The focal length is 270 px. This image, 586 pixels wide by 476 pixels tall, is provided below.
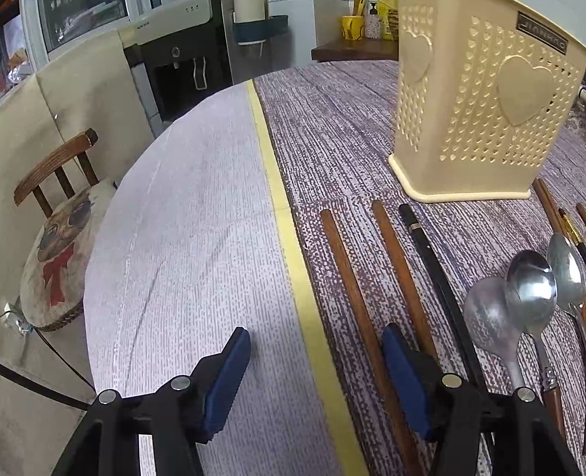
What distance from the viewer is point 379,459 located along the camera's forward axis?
0.262ft

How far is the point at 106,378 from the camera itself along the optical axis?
0.373ft

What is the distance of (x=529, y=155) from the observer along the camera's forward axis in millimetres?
139

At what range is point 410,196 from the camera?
177 mm

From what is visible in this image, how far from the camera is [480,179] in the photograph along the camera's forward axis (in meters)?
0.160

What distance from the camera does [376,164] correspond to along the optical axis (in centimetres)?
20.7

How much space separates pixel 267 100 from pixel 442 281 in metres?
0.302

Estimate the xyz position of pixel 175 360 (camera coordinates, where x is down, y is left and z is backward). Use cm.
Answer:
(6.2, 6.2, -12.0)

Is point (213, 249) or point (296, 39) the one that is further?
point (296, 39)

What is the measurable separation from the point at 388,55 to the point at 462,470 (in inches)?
32.47

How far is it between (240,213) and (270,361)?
104 mm

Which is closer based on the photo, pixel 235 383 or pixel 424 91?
pixel 235 383

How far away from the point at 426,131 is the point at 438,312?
4.17 inches

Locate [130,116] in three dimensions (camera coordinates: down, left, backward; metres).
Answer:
(-0.403, 0.531, -0.694)

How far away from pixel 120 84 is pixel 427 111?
2.910 ft

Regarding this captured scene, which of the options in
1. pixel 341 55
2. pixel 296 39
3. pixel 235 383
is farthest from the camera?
pixel 296 39

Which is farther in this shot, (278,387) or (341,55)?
(341,55)

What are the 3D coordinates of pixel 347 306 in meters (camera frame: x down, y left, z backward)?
(0.035, -0.027, -0.130)

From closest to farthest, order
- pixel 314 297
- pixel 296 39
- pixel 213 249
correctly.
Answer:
pixel 314 297 → pixel 213 249 → pixel 296 39

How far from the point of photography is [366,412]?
0.312 feet

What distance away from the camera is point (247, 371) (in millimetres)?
114

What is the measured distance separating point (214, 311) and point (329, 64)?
52.2 cm

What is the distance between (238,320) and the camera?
0.434 feet
